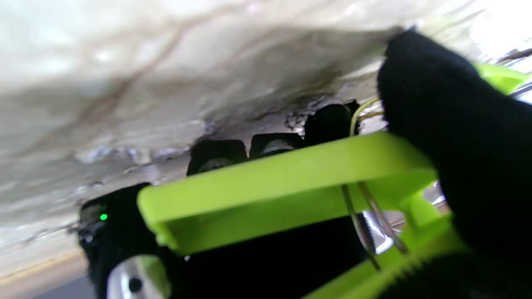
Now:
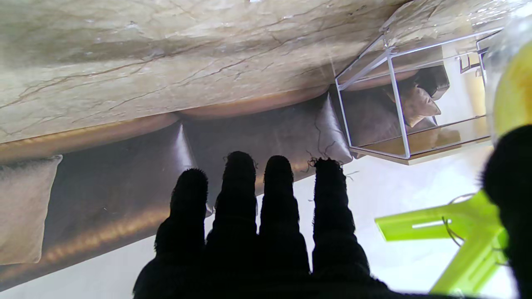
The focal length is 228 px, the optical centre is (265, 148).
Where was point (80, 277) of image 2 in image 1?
out of view
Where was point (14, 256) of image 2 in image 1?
out of view
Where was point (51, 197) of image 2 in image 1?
out of view
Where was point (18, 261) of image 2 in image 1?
out of view
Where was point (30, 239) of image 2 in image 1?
out of view
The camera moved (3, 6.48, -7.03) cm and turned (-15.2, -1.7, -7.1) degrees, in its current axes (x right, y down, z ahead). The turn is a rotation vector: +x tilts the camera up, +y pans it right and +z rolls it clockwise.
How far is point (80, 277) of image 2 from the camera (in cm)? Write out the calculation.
In image 1: out of view, so can't triangulate
Depth by eye ~ 38.6 cm
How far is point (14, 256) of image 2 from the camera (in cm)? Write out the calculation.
In image 1: out of view, so can't triangulate
Depth by eye ~ 35.2 cm
